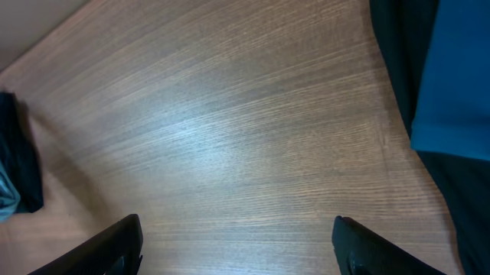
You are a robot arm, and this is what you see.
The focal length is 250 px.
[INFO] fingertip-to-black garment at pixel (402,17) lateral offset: right: 13.5 centimetres
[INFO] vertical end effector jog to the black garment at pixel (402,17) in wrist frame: up: 7.6 centimetres
